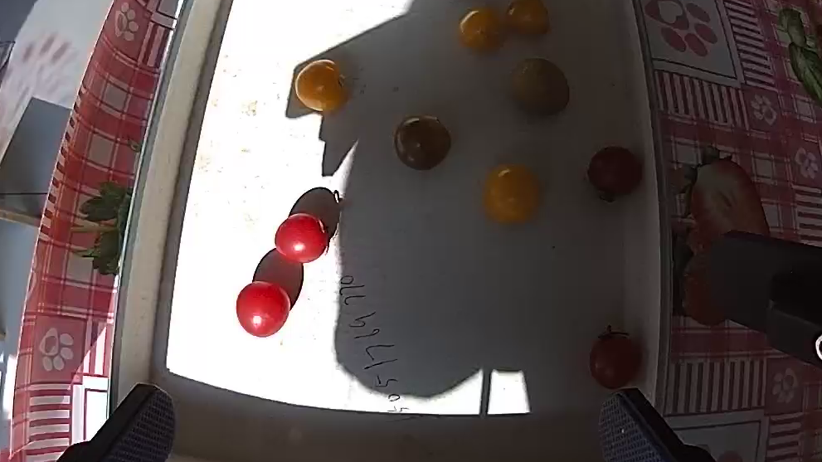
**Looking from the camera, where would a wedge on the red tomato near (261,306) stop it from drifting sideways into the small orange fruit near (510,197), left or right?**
right

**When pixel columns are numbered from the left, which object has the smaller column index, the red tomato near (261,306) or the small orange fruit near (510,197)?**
the red tomato

